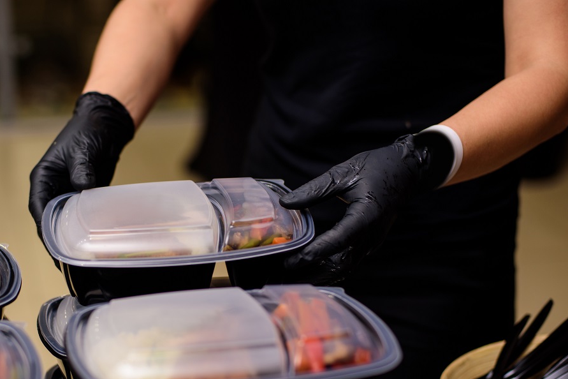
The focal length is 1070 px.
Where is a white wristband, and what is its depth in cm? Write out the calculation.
Location: (453, 145)
Edges: (441, 124), (456, 172)
Apparent span = √((456 − 441)² + (172 − 124)²) = 50 px
Real span ≈ 4.5 cm
Depth = focal length × real span / apparent span = 1070 × 4.5 / 50 = 96.3 cm
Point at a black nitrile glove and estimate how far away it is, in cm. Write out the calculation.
Location: (367, 200)
Edges: (287, 268), (442, 134)
Apparent span = √((442 − 287)² + (268 − 134)²) = 205 px
Real span ≈ 17.5 cm
Depth = focal length × real span / apparent span = 1070 × 17.5 / 205 = 91.3 cm
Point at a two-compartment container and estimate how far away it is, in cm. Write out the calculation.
Location: (227, 343)
Edges: (67, 350), (395, 339)
Apparent span = √((395 − 67)² + (350 − 339)²) = 328 px
Real span ≈ 22.3 cm
Depth = focal length × real span / apparent span = 1070 × 22.3 / 328 = 72.7 cm
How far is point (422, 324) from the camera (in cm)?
116.2
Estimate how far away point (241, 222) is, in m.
0.875
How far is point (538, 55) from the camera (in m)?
1.023
